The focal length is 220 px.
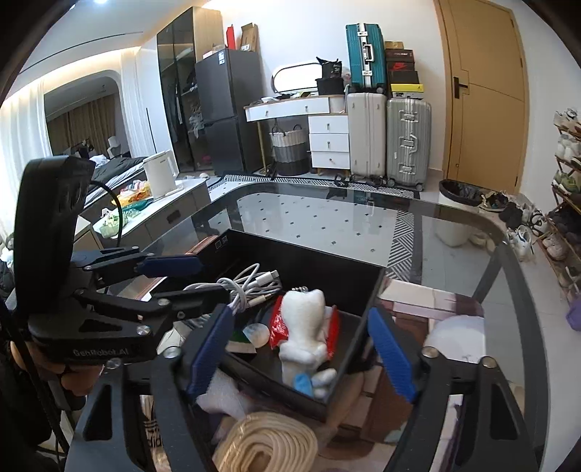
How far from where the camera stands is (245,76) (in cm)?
170.1

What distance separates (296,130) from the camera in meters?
1.83

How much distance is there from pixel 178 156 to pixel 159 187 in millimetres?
2113

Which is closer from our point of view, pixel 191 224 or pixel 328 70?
pixel 191 224

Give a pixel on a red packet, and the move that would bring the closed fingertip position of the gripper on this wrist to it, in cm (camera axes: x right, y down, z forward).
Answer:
[277,322], offset (-2.2, 2.7, 6.2)

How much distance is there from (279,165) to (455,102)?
1831mm

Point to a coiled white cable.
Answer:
(243, 283)

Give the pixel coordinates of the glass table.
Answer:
[453,254]

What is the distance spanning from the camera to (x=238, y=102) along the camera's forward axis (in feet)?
5.80

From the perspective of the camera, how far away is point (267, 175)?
2118 millimetres

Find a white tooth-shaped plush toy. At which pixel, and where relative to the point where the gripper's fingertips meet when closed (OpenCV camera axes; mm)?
[305,326], offset (2, 22, 39)

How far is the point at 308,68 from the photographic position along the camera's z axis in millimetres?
1616

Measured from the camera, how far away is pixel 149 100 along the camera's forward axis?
206.7cm

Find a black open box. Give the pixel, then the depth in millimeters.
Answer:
(320, 261), 197 millimeters

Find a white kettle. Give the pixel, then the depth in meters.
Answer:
(159, 174), 0.905 meters

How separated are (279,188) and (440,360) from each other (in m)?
0.56

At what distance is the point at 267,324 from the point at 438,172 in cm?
226.6

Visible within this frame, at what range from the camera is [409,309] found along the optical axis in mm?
218

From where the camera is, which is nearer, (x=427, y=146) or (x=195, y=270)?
(x=195, y=270)

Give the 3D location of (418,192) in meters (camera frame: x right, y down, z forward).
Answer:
(0.913, -0.459, 1.535)

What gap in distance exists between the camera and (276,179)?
2018mm

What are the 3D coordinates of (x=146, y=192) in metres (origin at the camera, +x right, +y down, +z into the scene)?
(-0.869, -0.334, 1.000)

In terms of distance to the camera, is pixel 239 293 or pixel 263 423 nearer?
pixel 263 423
